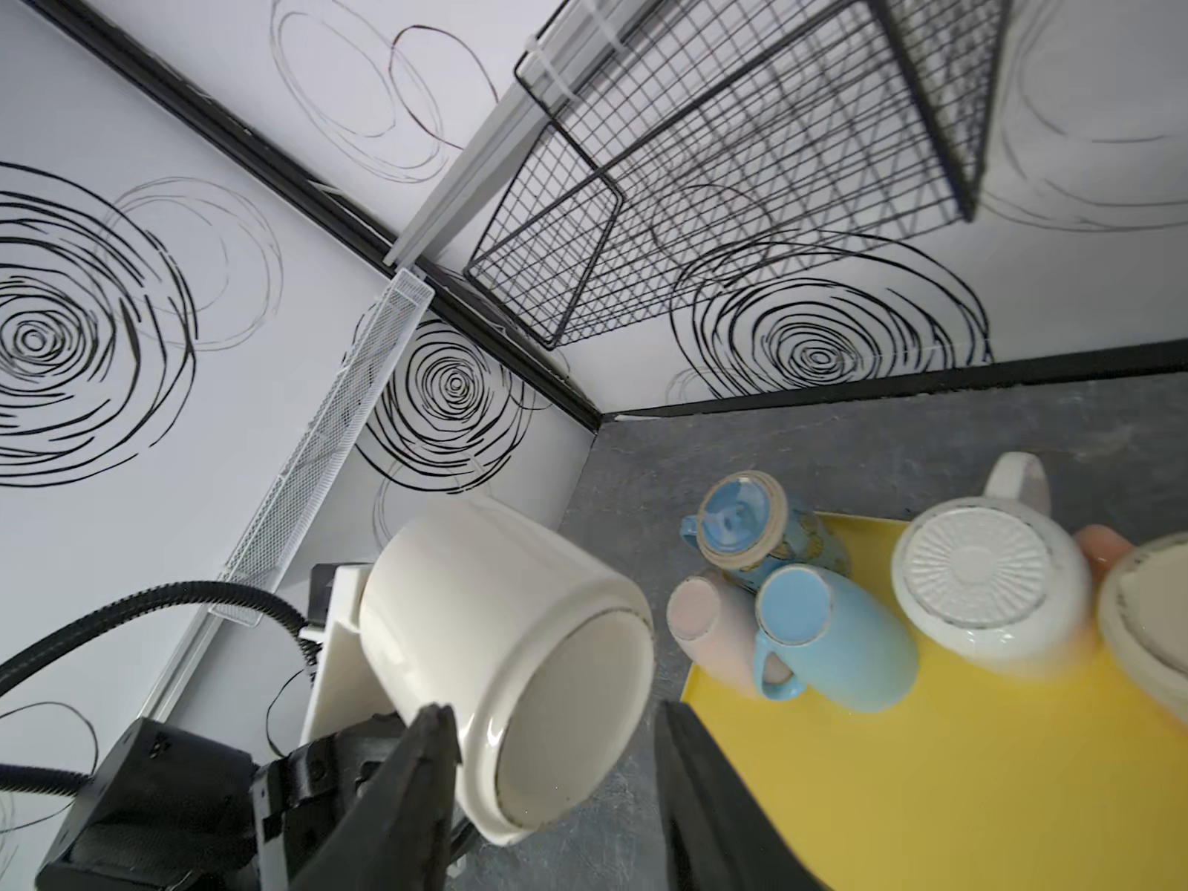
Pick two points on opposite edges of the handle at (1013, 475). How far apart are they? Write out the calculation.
Physical size ≈ 3.8 cm
Endpoints: (992, 469), (1048, 487)
Size in pixels = √((1048 − 992)² + (487 − 469)²) = 59 px
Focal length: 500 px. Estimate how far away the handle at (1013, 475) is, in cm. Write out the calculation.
Distance = focal length × physical size ÷ size in pixels = 500 × 3.8 ÷ 59 = 32.2 cm
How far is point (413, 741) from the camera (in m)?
0.079
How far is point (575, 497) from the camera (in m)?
0.829
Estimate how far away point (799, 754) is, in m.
0.401
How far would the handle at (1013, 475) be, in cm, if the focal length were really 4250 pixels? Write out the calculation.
Distance = focal length × physical size ÷ size in pixels = 4250 × 3.8 ÷ 59 = 273.7 cm
